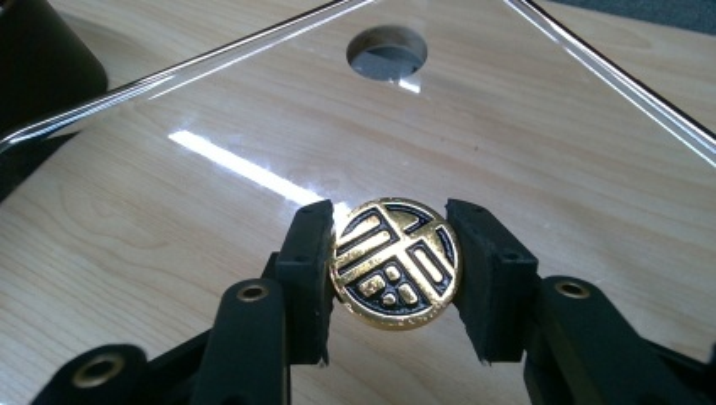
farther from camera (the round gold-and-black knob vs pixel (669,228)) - pixel (669,228)
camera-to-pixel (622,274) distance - 16 centimeters
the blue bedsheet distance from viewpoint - not in this picture
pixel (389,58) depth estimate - 23 centimeters
